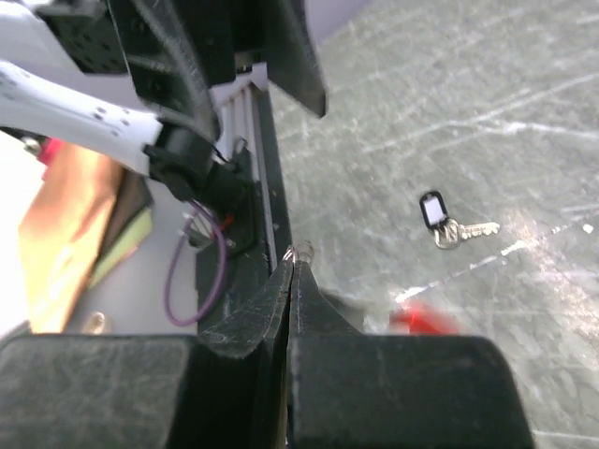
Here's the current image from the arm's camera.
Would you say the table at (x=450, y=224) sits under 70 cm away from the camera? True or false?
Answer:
True
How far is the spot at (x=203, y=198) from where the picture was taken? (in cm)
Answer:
49.2 cm
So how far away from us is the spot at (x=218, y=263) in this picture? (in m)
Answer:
0.502 m
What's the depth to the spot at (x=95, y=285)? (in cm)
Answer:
69.6 cm
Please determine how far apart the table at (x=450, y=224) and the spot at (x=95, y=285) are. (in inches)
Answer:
25.8 in
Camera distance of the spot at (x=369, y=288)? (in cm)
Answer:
35.4 cm
